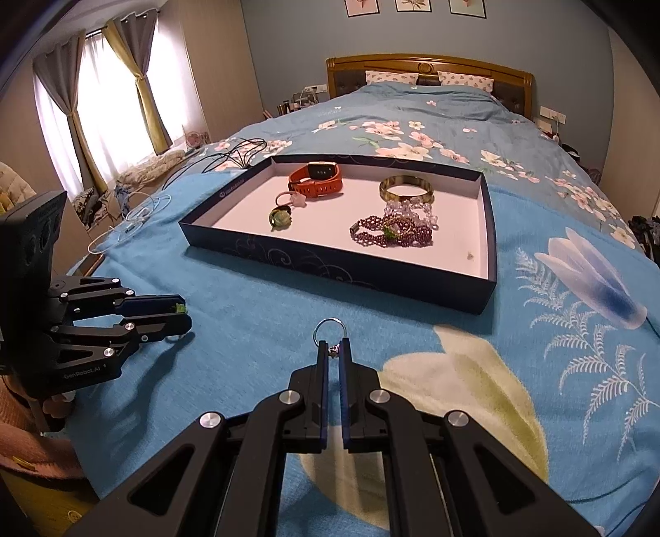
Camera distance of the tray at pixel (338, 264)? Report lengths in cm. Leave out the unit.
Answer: 17.4
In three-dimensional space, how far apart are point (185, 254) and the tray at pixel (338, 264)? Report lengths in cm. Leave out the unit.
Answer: 18.2
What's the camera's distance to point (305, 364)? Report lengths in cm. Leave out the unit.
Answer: 14.5
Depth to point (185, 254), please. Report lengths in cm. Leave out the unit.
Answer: 24.6
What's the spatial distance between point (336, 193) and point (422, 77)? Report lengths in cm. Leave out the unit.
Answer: 200.5
